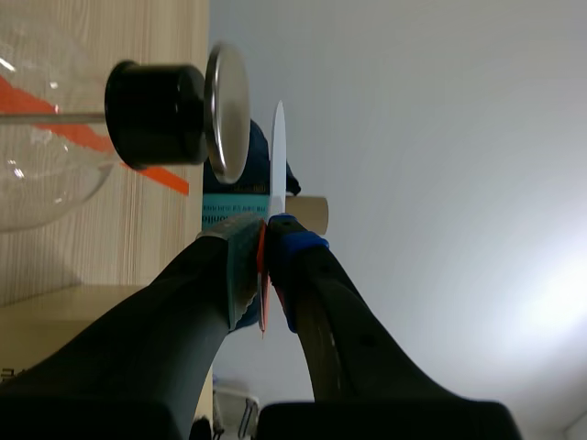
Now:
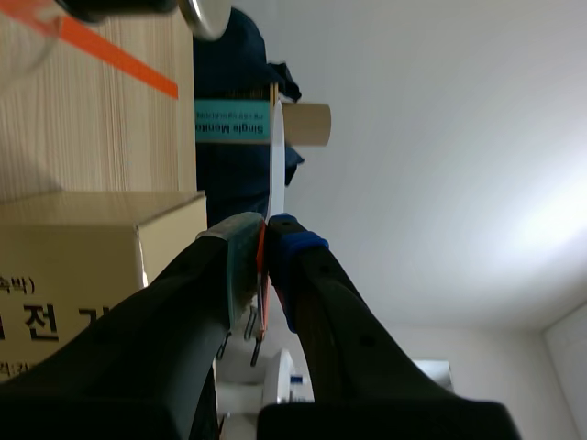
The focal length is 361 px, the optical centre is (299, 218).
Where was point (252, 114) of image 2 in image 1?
[255, 206]
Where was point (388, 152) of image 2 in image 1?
[384, 238]
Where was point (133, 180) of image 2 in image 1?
[143, 271]
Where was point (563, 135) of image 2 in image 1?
[550, 221]
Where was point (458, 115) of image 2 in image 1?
[448, 203]
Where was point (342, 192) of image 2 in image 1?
hidden
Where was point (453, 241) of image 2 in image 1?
[455, 326]
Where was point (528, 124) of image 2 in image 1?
[516, 211]
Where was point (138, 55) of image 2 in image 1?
hidden
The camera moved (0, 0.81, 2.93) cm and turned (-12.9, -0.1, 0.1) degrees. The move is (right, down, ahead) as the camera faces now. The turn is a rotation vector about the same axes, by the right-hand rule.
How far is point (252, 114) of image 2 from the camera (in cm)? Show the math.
Match in image 1: (255, 206)
Lens distortion: small
Corrected for the turn = (255, 206) rotated by (12.9, 0.1, -0.1) degrees = (254, 123)
Parallax in y = 123 - 114 = 9 px, too small to triangulate
Depth by eye ≈ 60.8 cm
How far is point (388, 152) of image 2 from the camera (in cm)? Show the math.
Match in image 1: (384, 238)
Lens distortion: small
Corrected for the turn = (384, 238) rotated by (12.9, 0.1, -0.1) degrees = (386, 156)
Parallax in y = 156 - 152 = 4 px, too small to triangulate
Depth by eye ≈ 129.6 cm
